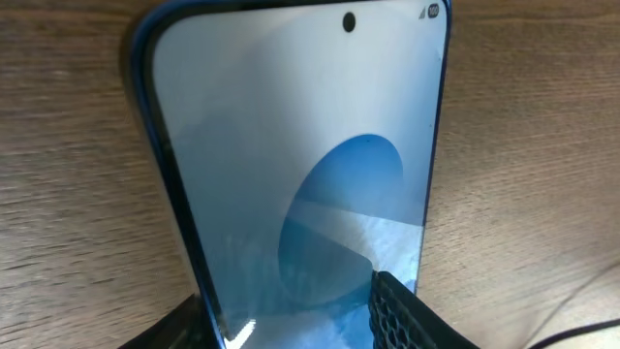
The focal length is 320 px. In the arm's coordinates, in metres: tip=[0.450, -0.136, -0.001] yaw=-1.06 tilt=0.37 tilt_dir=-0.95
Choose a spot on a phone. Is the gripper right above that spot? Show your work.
Phone: at (285, 90)
Where the gripper would land: (305, 282)
Offset right in the image ~ -0.005 m
Offset up in the image ~ 0.058 m
Image right, in the arm's axes = (cos(yaw), sin(yaw)) = (cos(-1.06), sin(-1.06)) = (0.489, -0.872)
Image up, in the arm's axes = (-sin(yaw), cos(yaw)) = (0.872, 0.489)
Move = offset right * image right + offset up * image up = -0.005 * (0.489, -0.872) + 0.058 * (0.872, 0.489) = (0.048, 0.033) m
Goal = tip + move = (0.450, -0.136) + (0.048, 0.033) = (0.498, -0.103) m
Length of the move = sqrt(0.048**2 + 0.033**2) = 0.058 m
Lined up (within 0.02 m)? 0.058 >= 0.02, so no
